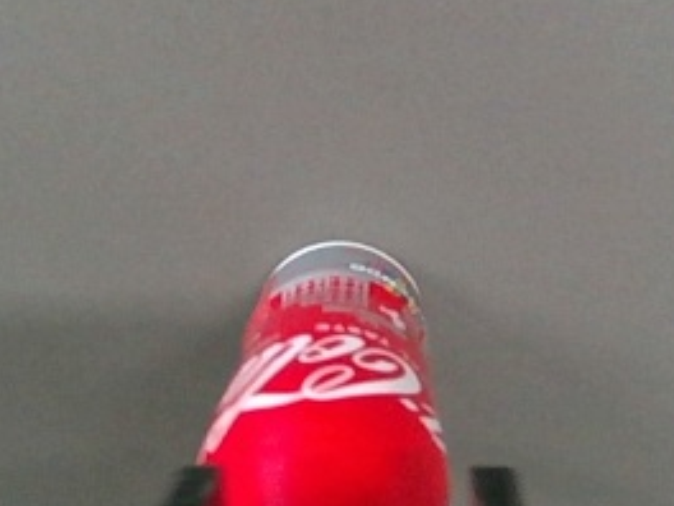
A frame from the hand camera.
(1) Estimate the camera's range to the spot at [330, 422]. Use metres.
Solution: 0.170
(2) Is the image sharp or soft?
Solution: The image is rather soft and grainy.
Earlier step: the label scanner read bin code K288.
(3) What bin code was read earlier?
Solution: The bin code read earlier was K288.
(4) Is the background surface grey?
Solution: Yes, it's grey.
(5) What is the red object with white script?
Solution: A Coca-Cola can
